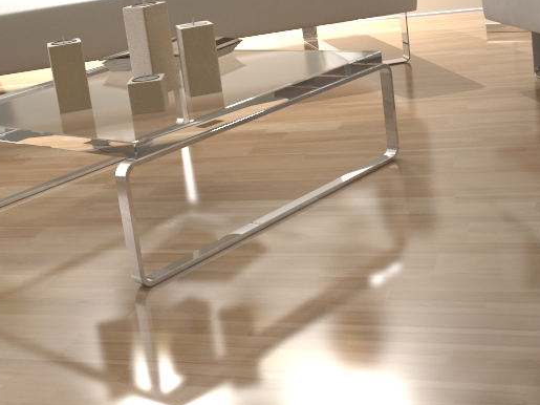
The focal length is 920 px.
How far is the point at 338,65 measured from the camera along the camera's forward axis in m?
1.91

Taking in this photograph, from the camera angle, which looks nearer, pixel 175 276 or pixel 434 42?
pixel 175 276

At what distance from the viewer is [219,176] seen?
2123 millimetres

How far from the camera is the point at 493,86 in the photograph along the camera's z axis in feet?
8.67

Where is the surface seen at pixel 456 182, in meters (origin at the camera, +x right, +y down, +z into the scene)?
(0.37, -0.04, 1.90)

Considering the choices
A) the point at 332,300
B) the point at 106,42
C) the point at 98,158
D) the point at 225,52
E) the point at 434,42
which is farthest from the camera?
the point at 434,42

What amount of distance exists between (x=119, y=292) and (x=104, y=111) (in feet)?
1.27

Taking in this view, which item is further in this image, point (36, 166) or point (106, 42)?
point (106, 42)

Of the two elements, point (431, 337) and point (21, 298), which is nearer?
point (431, 337)

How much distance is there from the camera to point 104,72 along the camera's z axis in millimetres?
2188

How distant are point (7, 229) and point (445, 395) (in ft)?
3.61

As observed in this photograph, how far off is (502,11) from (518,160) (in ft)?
2.08

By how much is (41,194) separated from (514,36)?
6.30 ft

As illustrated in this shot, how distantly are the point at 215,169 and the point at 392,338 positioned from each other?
956 mm

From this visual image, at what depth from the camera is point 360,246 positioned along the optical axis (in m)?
1.64

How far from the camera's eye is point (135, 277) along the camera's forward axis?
1.55m

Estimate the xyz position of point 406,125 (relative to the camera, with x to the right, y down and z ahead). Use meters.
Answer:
(0.34, -0.20, 2.36)

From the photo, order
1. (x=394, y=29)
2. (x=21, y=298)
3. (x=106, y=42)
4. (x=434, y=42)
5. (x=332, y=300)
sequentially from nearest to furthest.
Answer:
(x=332, y=300), (x=21, y=298), (x=106, y=42), (x=434, y=42), (x=394, y=29)

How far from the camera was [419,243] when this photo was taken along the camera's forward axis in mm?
1619

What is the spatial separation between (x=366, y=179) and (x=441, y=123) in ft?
1.47

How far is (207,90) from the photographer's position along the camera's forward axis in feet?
5.86

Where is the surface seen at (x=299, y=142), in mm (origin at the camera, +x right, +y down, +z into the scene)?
(73, -152, 2326)

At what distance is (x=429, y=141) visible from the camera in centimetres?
220
